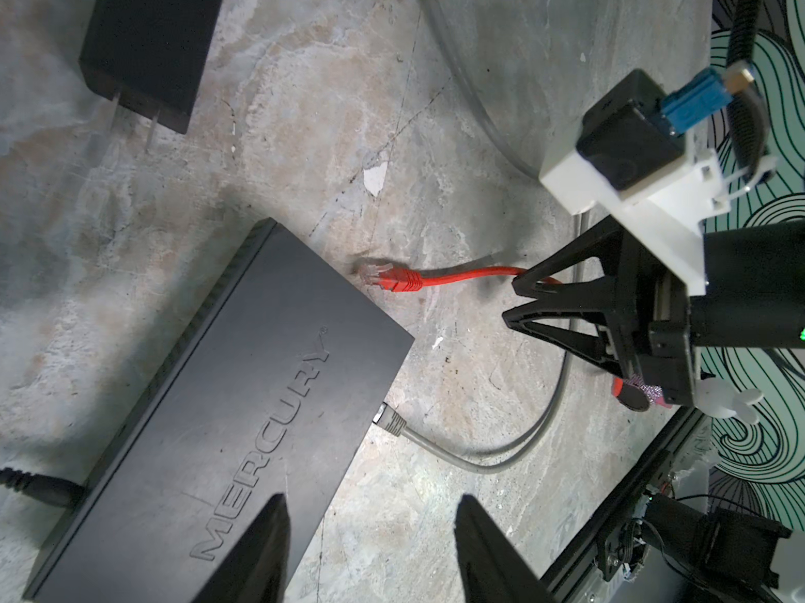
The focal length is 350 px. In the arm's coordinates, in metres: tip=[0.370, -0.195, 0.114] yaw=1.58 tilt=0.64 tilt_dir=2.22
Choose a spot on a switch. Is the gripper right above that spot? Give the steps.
Switch: pixel (232, 422)
Going straight down, the gripper lands at: (278, 411)
Gap right in the image ≈ -0.020 m
Gap up in the image ≈ -0.001 m
Image right, in the arm's axes = (cos(yaw), sin(yaw)) = (cos(1.58), sin(1.58)) = (-0.009, 1.000)
Image up, in the arm's axes = (-sin(yaw), cos(yaw)) = (-1.000, -0.009)
Move = gap right * image right + gap up * image up = -0.020 * (-0.009, 1.000) + (-0.001) * (-1.000, -0.009) = (0.001, -0.020) m
Goal = tip + move = (0.370, -0.195) + (0.001, -0.020) = (0.371, -0.215) m
Distance to move = sqrt(0.001^2 + (-0.020)^2) = 0.02002 m
Lined up (within 0.02 m)? 0.02002 >= 0.02, so no
